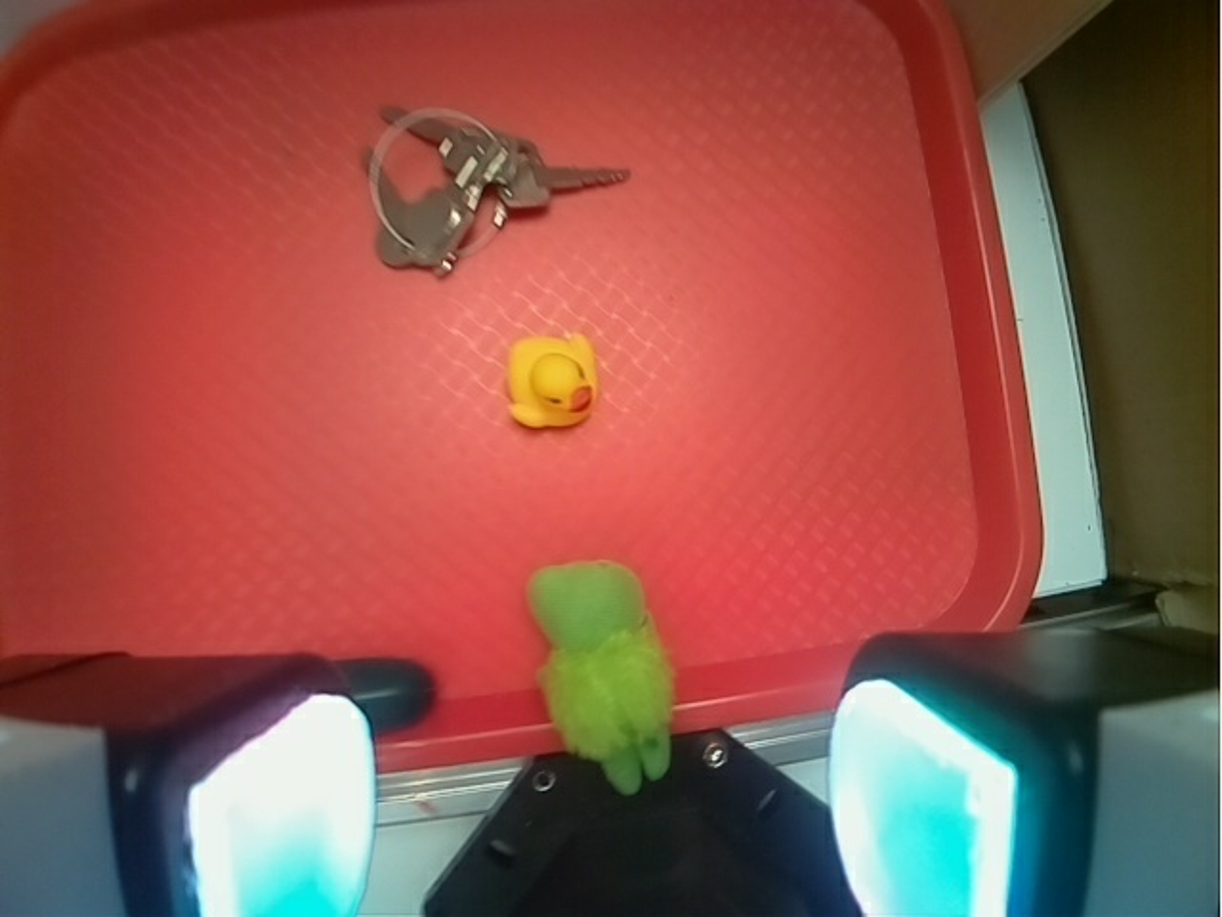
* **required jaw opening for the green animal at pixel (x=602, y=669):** 40 mm.
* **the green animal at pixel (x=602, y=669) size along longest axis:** 75 mm.
